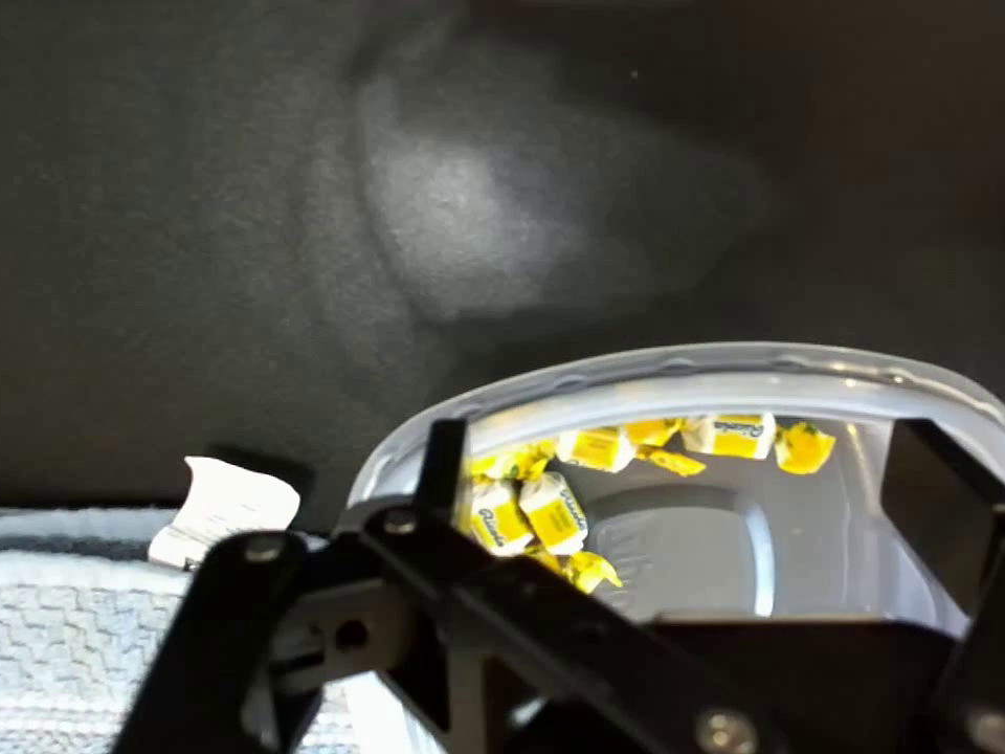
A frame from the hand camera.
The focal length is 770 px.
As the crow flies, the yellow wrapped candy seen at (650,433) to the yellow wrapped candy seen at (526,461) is 1.4 inches.
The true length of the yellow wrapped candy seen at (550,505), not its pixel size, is 1.0 inches.
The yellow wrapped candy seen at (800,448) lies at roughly 8.6 inches from the camera.
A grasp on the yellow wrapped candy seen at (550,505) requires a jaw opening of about 0.6 inches.
